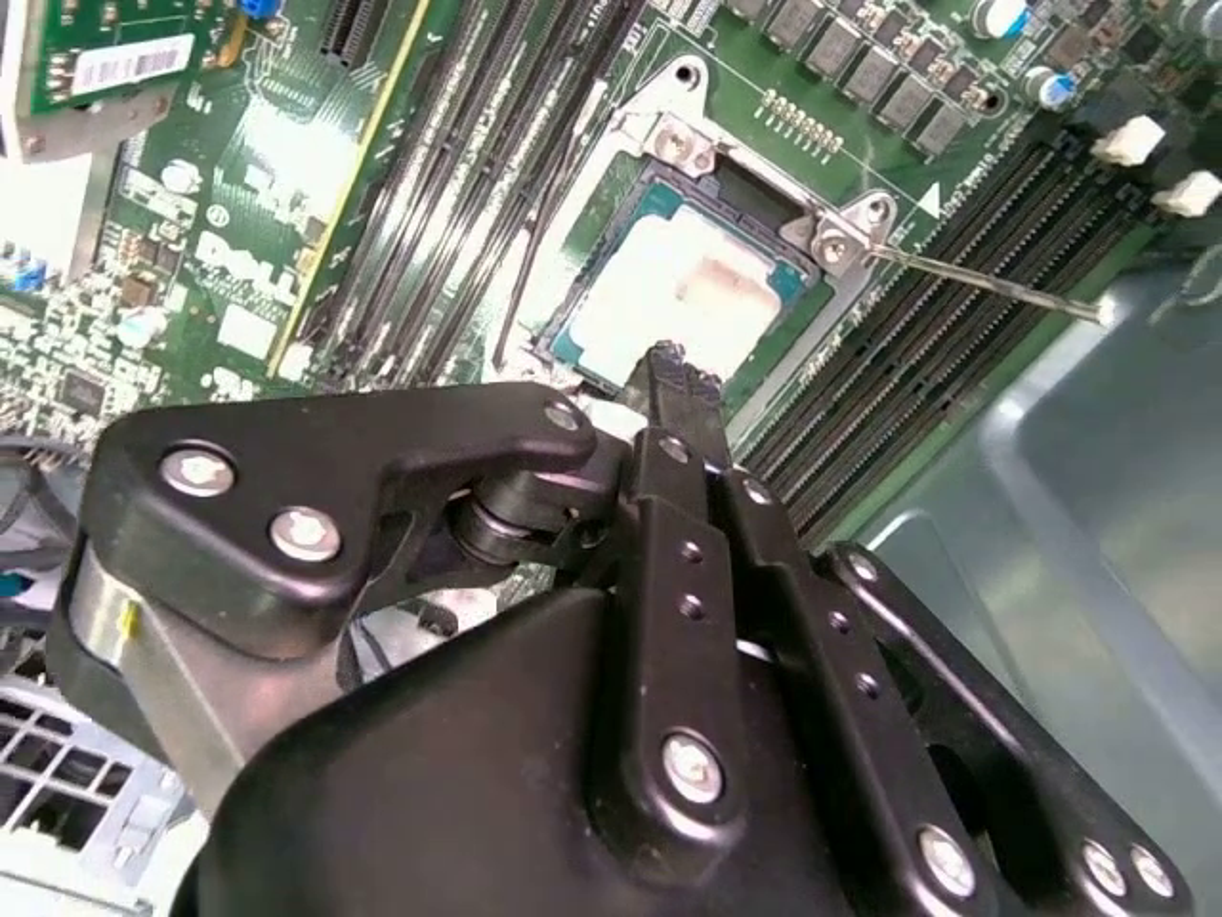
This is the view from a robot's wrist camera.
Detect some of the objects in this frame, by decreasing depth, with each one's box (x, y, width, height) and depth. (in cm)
1. green circuit board: [0, 0, 1149, 447]; 19.1 cm
2. green motherboard: [0, 0, 1218, 544]; 18.6 cm
3. white plastic connector: [1153, 170, 69, 48]; 16.1 cm
4. blue capacitor: [1023, 67, 56, 44]; 16.0 cm
5. white plastic connector: [1092, 115, 73, 51]; 15.6 cm
6. green circuit board: [29, 0, 208, 113]; 11.5 cm

